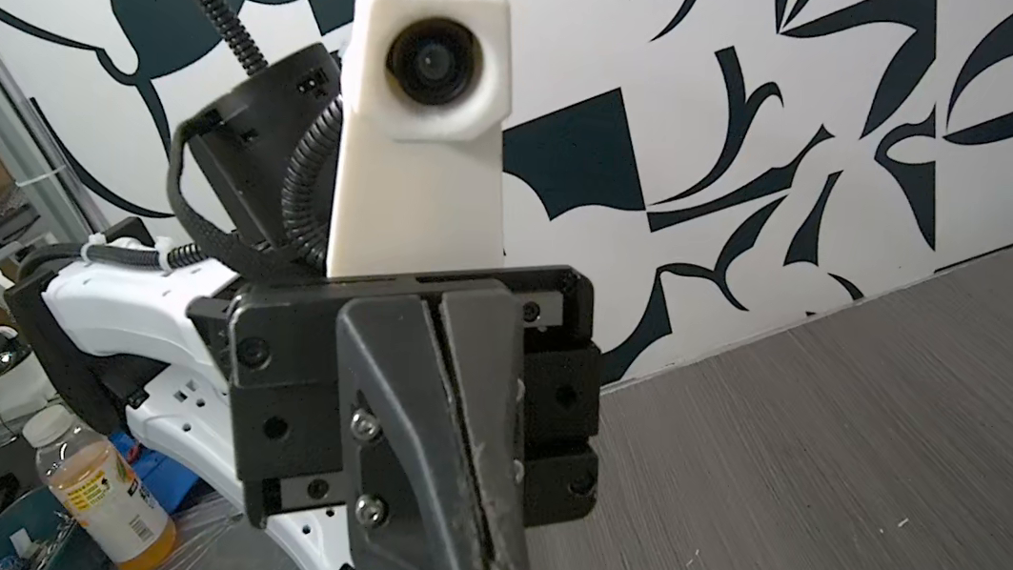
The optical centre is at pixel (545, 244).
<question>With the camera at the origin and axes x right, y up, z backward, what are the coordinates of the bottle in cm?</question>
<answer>(-43.5, -20.3, -65.9)</answer>
